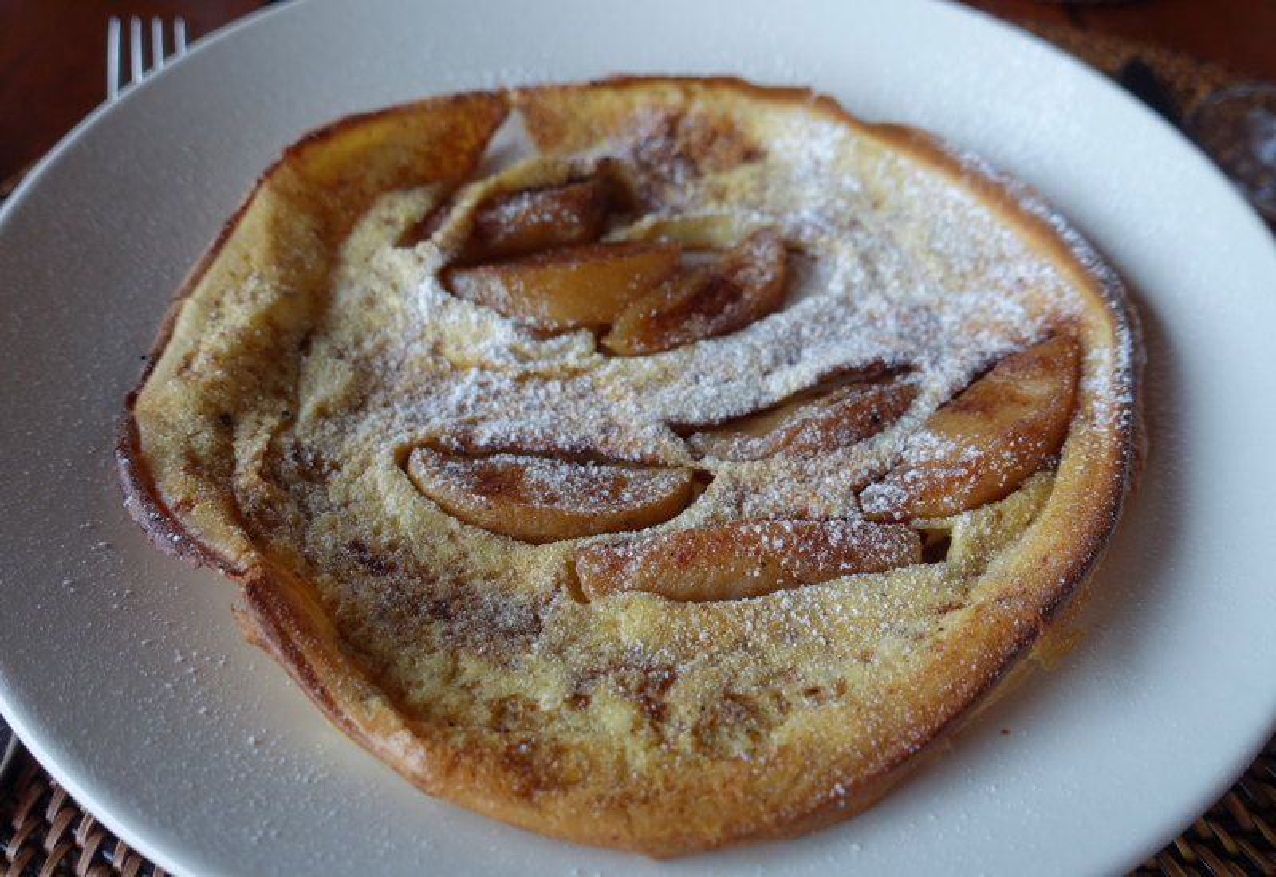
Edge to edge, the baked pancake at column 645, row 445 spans 199 millimetres.
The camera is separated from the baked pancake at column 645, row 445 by 253 millimetres.
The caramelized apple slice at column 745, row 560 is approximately 14 millimetres in width.
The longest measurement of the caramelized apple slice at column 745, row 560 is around 64 millimetres.
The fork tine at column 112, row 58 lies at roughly 337 millimetres from the camera.
